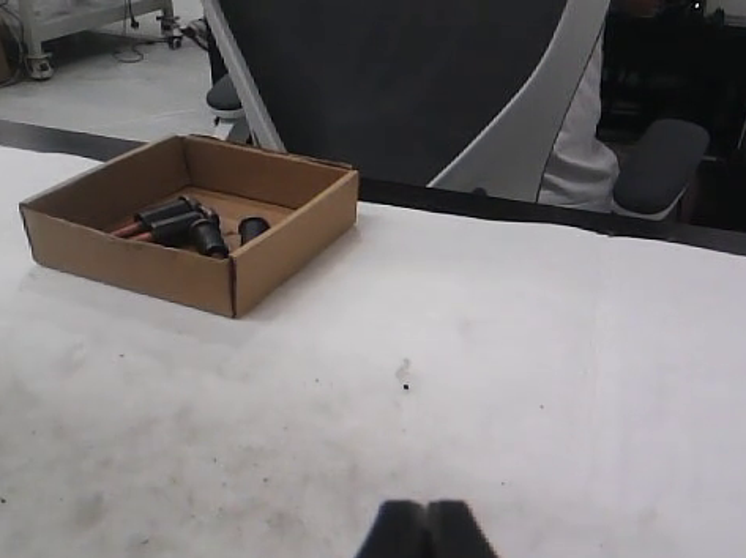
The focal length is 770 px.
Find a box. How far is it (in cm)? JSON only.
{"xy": [227, 189], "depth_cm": 59.1}
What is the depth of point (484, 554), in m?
0.098
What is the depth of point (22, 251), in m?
0.502
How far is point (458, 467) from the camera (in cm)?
35.6
